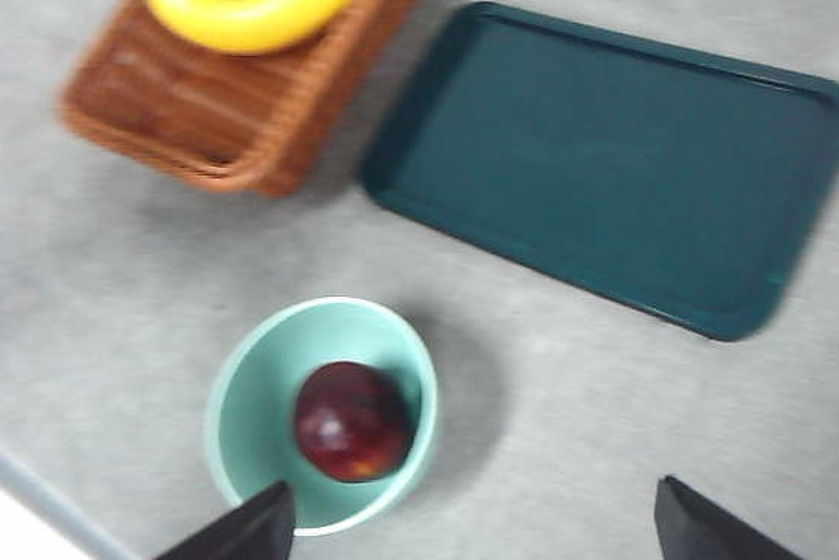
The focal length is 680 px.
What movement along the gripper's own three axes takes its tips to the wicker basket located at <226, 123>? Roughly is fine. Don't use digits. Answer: left one hundred seventy-six millimetres / up thirty-eight millimetres / forward four hundred three millimetres
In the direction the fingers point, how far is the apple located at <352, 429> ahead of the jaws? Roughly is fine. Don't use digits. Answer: one hundred eighty-seven millimetres
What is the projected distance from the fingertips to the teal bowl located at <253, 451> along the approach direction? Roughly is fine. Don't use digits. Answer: two hundred seven millimetres
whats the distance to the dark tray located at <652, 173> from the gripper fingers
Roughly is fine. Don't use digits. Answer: three hundred twelve millimetres
